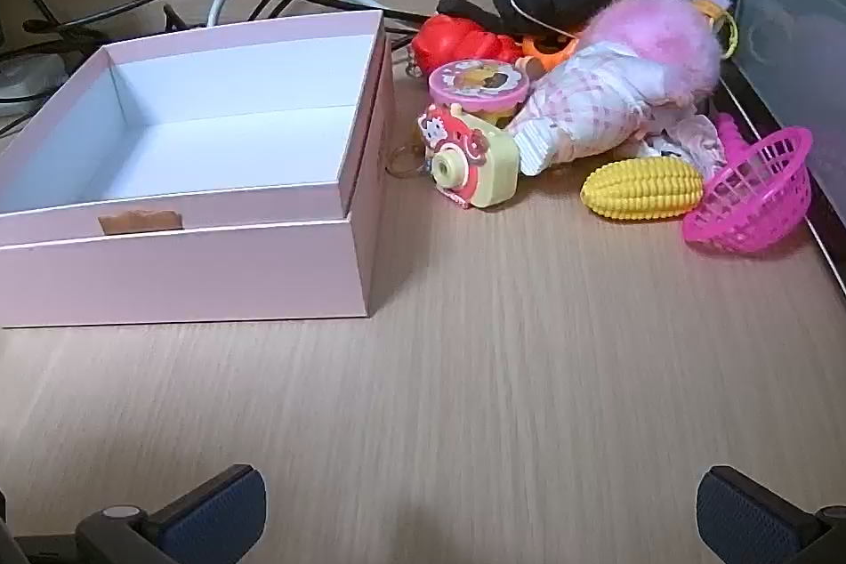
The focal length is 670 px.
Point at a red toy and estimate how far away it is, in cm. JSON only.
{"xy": [460, 40], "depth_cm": 40.0}
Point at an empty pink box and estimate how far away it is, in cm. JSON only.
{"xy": [168, 267], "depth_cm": 25.6}
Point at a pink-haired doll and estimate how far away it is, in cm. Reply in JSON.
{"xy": [621, 86], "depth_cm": 31.4}
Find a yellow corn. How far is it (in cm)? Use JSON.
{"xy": [640, 189], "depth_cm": 31.5}
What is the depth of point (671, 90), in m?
0.31
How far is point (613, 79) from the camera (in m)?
0.31
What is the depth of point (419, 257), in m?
0.31
